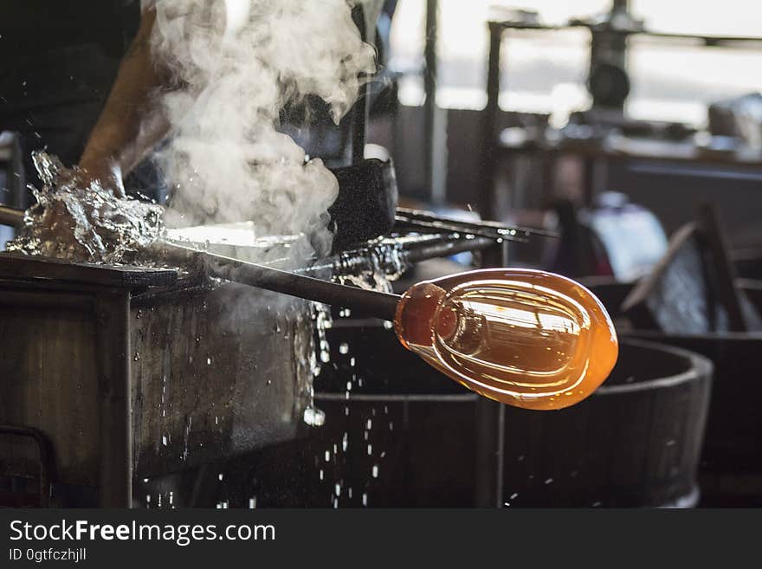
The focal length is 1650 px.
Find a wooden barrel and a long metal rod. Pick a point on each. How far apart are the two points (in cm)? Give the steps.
Wooden barrel: at (456, 455), depth: about 245.7 cm
Long metal rod: at (300, 286), depth: about 162.5 cm
Gap across the image: about 31.7 cm
Depth gap = 245.7 - 162.5 = 83.2 cm
Total distance = sqrt(gap across the image^2 + depth gap^2) = sqrt(31.7^2 + 83.2^2) = 89.0 cm
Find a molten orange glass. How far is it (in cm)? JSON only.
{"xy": [511, 334], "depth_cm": 151.7}
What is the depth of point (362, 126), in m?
1.950
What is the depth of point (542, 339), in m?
1.502
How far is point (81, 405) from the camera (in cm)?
162.7
